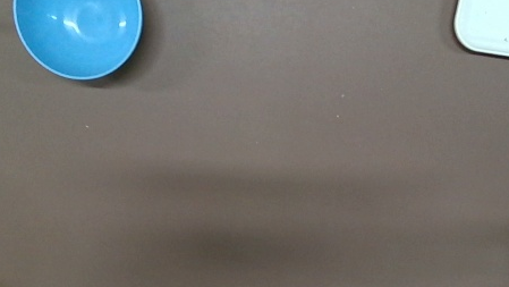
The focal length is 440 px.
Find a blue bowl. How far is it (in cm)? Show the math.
Position in the image: (77, 7)
Opposite edges: (14, 12), (141, 12)
Apparent size = 141 - 14 = 127 px
Actual size ~ 13.1 cm
Distance from the camera = focal length * actual size / apparent size = 440 * 13.1 / 127 = 45.4 cm
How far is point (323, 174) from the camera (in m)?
0.54
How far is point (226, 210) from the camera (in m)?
0.55
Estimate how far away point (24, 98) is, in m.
0.52
